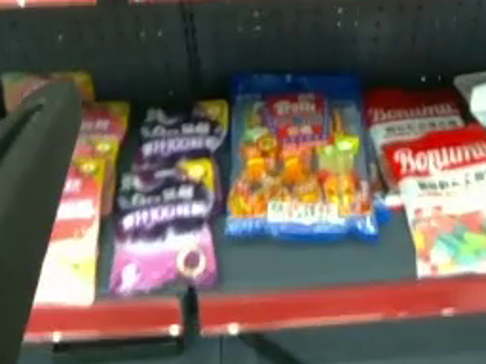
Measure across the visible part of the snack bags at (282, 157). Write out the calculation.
True span ≈ 15.5 cm
Opposite edges: (230, 157), (367, 157)
Span in pixels = 367 - 230 = 137 px
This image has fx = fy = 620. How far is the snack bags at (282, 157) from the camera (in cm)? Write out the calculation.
Depth = focal length × true span / span in pixels = 620 × 15.5 / 137 = 70.1 cm
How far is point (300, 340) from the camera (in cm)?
99.4
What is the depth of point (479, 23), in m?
0.773
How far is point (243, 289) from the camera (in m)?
0.630
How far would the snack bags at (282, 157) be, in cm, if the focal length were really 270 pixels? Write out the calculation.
Depth = focal length × true span / span in pixels = 270 × 15.5 / 137 = 30.5 cm
